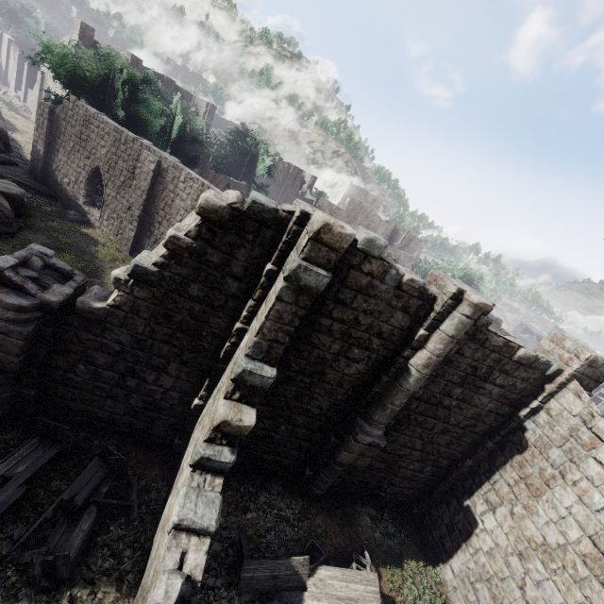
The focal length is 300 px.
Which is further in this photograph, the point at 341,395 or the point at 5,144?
the point at 5,144

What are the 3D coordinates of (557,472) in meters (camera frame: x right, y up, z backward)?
(7.08, -4.72, -8.38)

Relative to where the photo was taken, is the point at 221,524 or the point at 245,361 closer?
the point at 245,361

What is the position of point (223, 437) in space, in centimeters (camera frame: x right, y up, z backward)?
(-172, -295, -658)

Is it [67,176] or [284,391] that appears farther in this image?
[67,176]

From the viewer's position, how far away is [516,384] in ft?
30.5

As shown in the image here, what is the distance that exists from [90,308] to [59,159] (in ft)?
67.5

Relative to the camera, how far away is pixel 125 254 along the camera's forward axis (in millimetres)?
19188

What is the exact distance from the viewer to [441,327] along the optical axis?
25.3 ft

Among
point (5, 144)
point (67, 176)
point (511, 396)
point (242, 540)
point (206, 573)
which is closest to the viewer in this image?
point (206, 573)

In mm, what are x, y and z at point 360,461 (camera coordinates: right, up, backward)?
(1740, -4768, -9055)

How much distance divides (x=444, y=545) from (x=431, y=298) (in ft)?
29.2

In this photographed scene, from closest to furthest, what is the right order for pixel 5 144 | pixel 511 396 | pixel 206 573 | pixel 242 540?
pixel 206 573 → pixel 242 540 → pixel 511 396 → pixel 5 144

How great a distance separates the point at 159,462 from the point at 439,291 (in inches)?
360

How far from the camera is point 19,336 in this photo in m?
6.30

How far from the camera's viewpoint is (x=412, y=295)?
7594mm

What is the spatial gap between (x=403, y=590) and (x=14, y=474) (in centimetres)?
1080

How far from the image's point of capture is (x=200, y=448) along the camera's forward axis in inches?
249

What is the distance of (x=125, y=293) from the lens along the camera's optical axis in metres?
6.93

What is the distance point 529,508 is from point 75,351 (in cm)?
1300

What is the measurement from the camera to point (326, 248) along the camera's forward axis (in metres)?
5.82

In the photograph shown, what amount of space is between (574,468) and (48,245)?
76.0ft

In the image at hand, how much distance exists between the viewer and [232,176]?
4369cm
